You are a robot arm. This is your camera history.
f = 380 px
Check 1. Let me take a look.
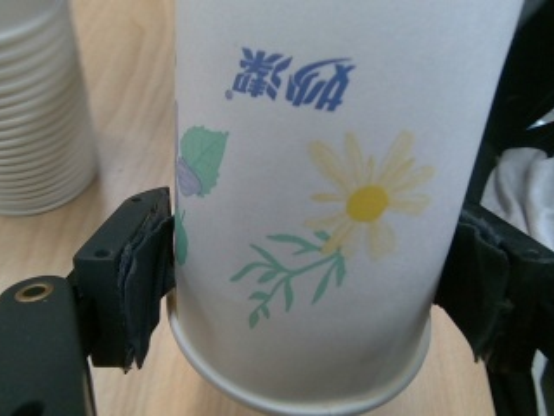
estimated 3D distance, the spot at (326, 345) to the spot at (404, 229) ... 2.8 centimetres
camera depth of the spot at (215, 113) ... 6.3 centimetres
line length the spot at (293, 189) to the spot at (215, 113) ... 1.8 centimetres
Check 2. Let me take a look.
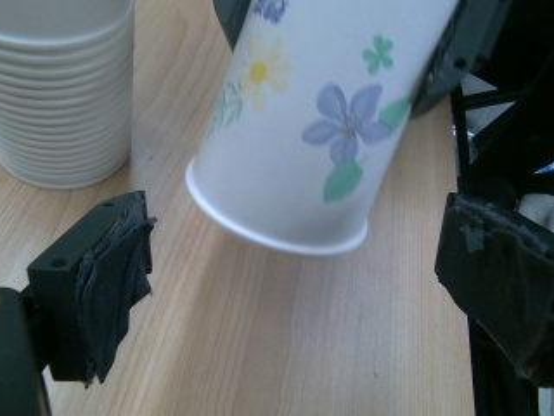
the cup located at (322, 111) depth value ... 10.4 centimetres
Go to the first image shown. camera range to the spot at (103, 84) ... 24.7 centimetres
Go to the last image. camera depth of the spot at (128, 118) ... 20.0 centimetres
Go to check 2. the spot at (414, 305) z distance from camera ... 23.7 centimetres
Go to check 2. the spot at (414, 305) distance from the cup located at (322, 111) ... 17.4 centimetres
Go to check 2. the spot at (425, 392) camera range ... 21.2 centimetres
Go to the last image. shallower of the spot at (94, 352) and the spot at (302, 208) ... the spot at (94, 352)
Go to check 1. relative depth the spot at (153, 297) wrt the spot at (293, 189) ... 2.0 centimetres
